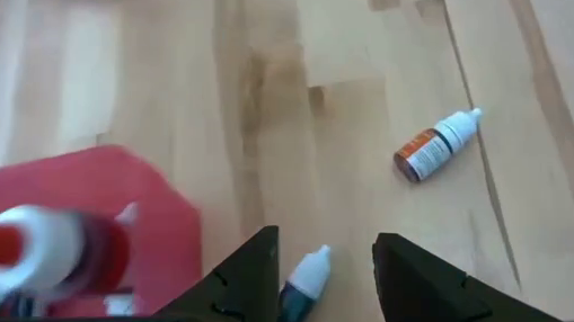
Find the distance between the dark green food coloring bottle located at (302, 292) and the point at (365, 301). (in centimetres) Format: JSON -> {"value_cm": 3.2}
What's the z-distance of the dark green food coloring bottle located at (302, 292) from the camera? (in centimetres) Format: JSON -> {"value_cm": 17.4}
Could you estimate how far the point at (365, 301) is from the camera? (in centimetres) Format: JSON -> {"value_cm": 17.6}
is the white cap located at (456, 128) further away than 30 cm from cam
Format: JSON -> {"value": false}
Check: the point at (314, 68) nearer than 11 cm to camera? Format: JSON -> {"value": false}
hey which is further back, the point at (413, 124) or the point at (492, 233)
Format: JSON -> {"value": "point at (413, 124)"}
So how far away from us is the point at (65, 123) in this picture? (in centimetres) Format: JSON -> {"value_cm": 26.1}
